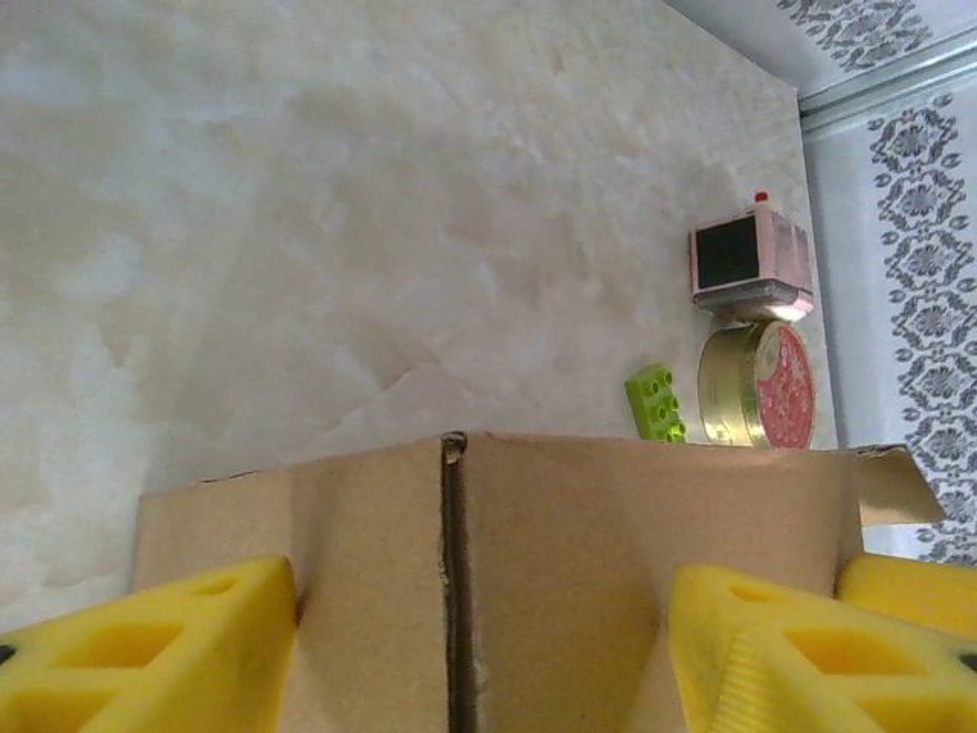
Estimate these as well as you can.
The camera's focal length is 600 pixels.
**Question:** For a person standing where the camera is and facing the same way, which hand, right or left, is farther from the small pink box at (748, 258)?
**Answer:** left

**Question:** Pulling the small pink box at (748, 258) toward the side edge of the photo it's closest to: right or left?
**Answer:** right

